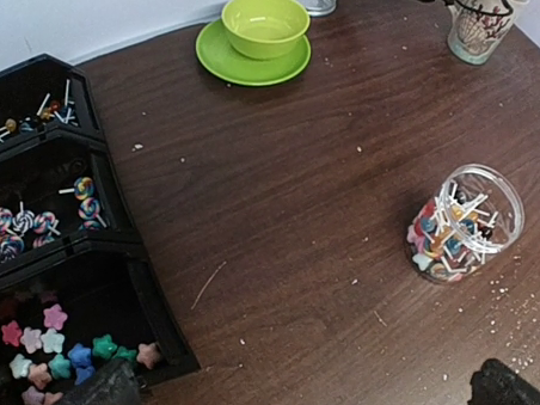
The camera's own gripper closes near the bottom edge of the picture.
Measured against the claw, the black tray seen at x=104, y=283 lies left.
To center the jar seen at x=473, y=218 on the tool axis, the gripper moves 167 millimeters right and 101 millimeters down.
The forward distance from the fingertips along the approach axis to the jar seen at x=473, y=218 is 263 millimeters.
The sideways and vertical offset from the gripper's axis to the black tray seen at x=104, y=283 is 183 millimeters left and 136 millimeters down.
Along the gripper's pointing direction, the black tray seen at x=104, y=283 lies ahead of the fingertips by 196 millimeters.
